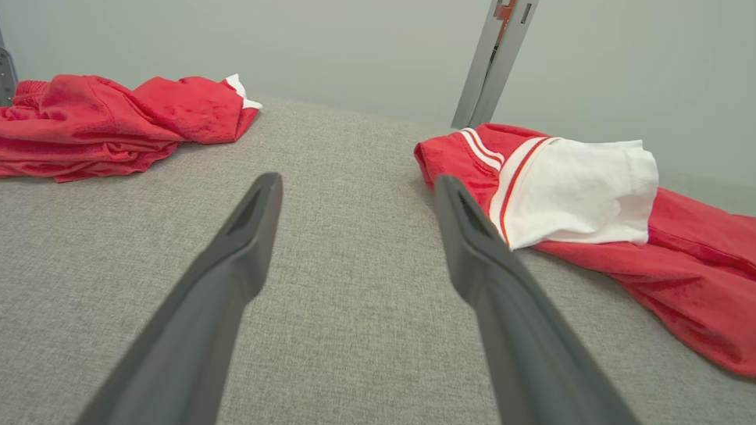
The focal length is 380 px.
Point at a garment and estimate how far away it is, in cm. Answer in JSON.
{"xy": [84, 128], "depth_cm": 26.1}
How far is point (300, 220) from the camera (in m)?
0.278
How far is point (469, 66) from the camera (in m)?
0.717
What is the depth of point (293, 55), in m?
0.737
